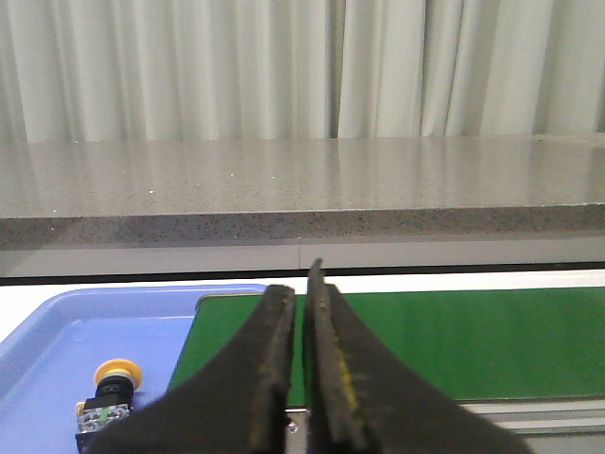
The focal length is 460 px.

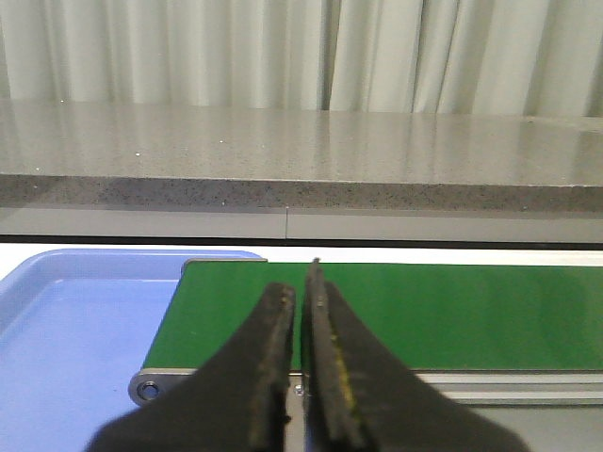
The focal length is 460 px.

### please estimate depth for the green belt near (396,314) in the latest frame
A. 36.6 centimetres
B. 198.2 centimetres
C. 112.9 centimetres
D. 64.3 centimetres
A

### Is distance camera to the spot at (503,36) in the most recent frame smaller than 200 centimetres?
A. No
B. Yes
B

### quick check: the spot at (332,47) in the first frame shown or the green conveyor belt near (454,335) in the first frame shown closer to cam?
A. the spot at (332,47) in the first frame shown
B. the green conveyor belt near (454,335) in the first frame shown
B

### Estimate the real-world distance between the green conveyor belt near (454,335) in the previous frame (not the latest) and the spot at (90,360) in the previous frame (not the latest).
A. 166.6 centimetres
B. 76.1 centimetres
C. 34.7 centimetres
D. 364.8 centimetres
C

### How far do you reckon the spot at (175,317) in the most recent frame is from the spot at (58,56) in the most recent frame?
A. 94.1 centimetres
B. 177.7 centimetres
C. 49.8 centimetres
A

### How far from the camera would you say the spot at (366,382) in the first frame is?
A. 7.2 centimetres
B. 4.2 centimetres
A

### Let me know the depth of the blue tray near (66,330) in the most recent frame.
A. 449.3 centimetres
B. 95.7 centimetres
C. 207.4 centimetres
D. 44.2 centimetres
D

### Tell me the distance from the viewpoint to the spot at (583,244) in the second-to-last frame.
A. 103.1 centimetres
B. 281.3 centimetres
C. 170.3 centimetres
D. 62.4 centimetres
D

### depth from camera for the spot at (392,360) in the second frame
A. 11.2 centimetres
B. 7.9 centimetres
B

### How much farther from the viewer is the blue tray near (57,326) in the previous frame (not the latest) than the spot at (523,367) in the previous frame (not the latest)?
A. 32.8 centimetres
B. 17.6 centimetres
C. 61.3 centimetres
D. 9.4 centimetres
B

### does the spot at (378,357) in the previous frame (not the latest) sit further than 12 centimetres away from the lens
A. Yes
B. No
B

